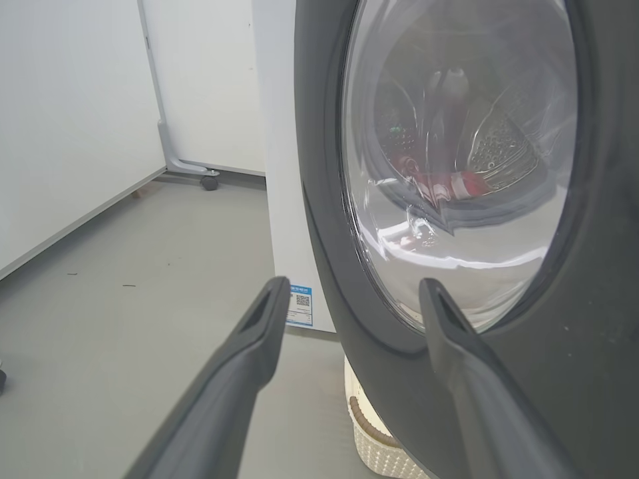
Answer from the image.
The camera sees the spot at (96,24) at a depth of 34in.
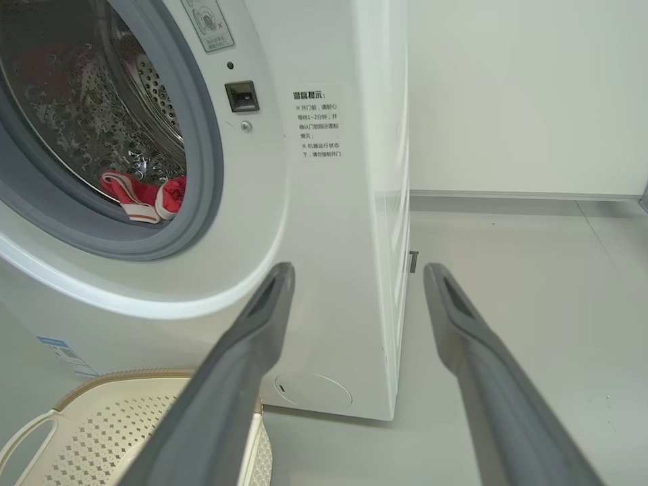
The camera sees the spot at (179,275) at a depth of 15in.
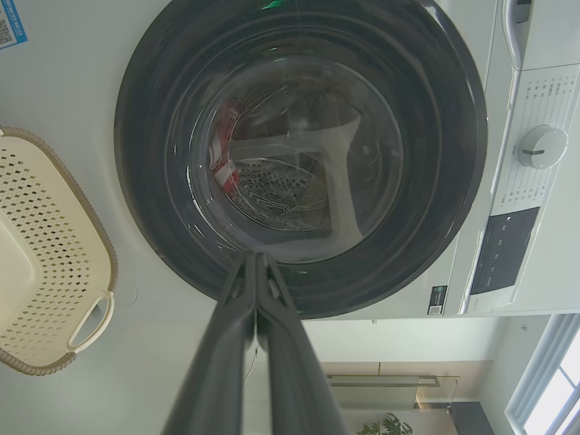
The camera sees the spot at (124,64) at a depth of 13in.
